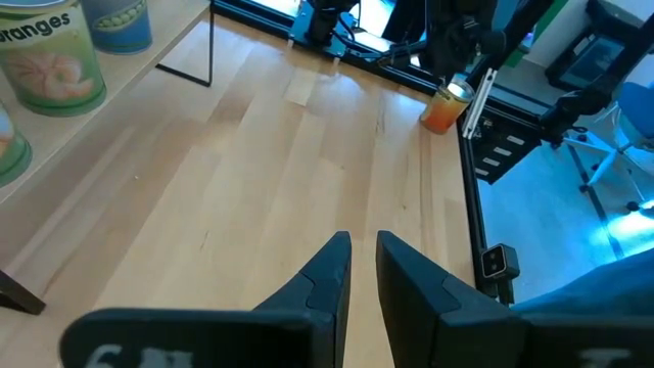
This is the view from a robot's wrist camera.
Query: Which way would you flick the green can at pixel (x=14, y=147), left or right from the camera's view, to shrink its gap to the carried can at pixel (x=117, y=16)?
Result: Right.
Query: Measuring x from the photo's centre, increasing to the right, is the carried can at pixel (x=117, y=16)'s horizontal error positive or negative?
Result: Negative.
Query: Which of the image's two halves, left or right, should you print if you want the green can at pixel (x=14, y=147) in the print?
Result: Left.
